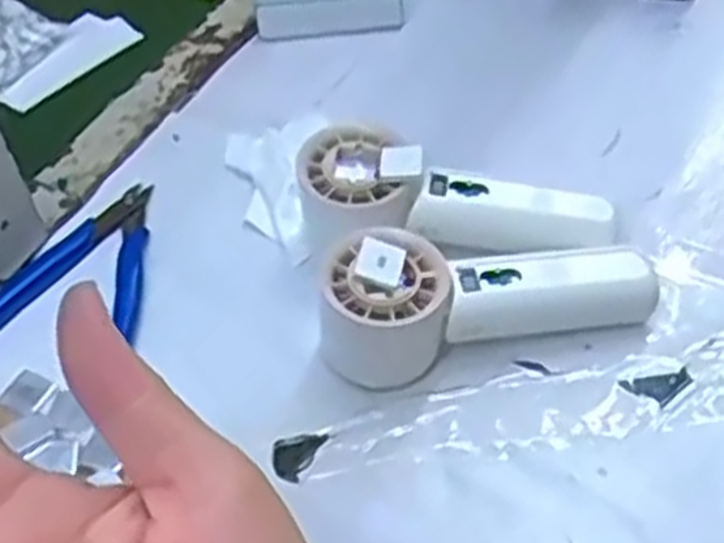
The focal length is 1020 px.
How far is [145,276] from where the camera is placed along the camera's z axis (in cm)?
52.5

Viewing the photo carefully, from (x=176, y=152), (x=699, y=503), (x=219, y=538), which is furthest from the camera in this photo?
(x=176, y=152)

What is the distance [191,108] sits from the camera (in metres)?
0.616

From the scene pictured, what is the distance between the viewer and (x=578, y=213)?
1.620 feet

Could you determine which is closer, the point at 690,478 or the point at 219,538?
the point at 219,538

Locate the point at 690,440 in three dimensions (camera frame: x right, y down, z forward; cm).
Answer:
(14.6, 7.5, 44.2)

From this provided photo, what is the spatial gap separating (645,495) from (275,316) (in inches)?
7.69

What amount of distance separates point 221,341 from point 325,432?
0.073 m

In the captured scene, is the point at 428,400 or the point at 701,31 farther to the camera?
the point at 701,31

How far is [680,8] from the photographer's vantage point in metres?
0.654

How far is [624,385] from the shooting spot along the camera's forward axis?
0.463 meters

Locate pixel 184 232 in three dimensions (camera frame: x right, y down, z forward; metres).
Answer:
(-0.094, -0.020, 0.543)

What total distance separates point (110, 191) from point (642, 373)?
0.303 meters

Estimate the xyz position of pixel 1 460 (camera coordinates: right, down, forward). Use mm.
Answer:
(-90, 47, 258)

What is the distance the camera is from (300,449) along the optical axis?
17.83 inches

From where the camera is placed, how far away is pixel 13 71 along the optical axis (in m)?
0.660

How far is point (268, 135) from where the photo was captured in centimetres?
57.6

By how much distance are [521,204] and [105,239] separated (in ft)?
0.719

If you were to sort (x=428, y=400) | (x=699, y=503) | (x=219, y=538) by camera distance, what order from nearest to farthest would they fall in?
(x=219, y=538)
(x=699, y=503)
(x=428, y=400)

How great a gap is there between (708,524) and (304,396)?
186 mm

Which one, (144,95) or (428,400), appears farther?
(144,95)

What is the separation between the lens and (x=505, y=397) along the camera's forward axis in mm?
464
